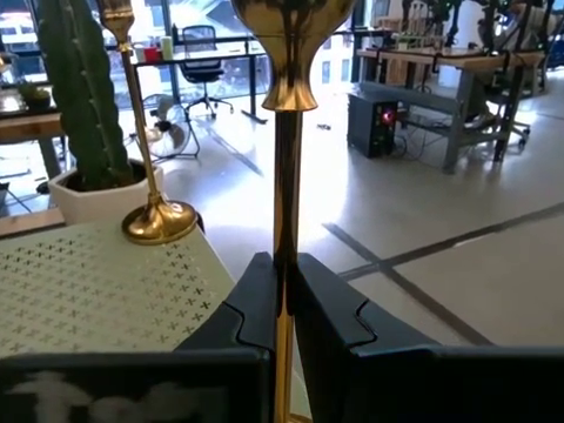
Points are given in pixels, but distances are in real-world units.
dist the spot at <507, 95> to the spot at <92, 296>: 12.0 ft.
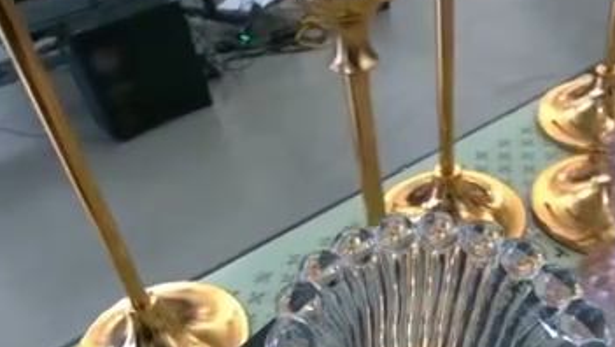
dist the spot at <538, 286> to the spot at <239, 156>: 7.2 ft.
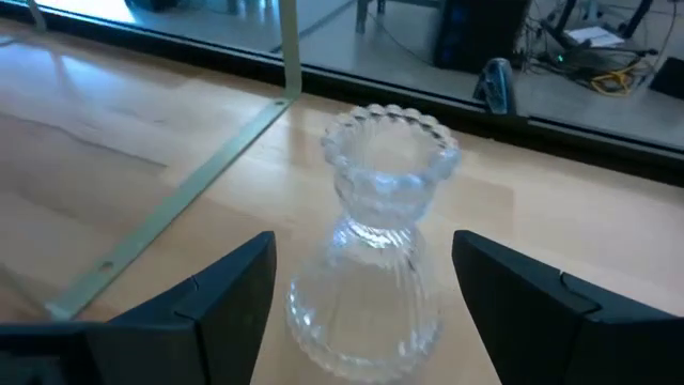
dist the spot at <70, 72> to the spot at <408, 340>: 1.2 ft.
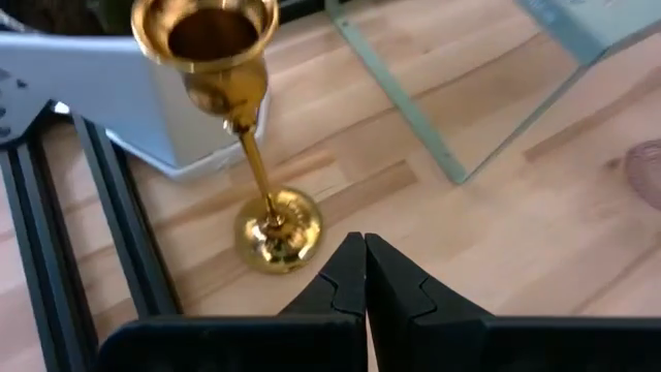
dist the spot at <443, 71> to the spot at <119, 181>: 0.9 ft.
